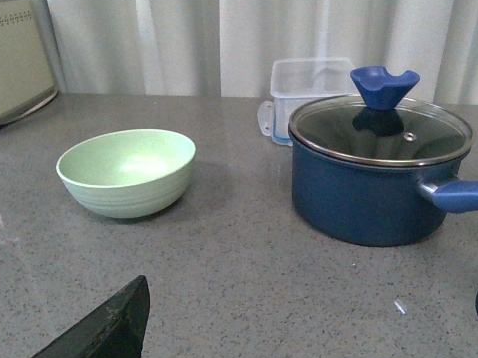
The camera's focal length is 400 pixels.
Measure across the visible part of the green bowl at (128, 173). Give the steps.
True size ≈ 12.5 cm
Opposite edges: (57, 173), (192, 173)
Apparent size = 192 − 57 = 135 px
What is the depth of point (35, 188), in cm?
45.9
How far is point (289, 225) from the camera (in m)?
0.395
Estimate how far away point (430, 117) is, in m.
0.386
